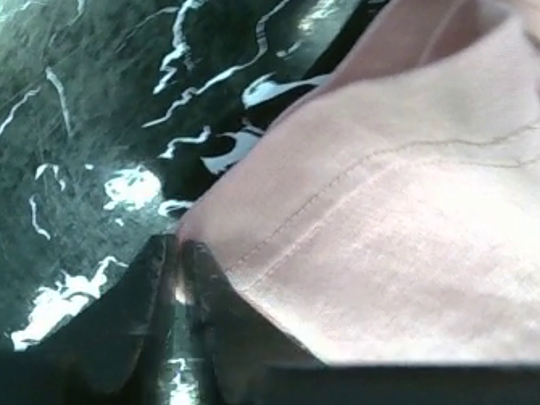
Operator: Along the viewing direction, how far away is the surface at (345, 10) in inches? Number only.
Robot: 5.4
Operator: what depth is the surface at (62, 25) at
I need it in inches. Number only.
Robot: 5.3
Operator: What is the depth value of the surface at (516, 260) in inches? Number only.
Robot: 6.6
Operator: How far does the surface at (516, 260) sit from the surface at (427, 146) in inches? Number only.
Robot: 1.7
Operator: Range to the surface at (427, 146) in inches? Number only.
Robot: 5.8
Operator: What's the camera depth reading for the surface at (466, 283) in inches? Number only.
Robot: 6.8
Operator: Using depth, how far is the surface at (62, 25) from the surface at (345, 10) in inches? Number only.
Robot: 2.5
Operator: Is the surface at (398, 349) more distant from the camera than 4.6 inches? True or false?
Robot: True
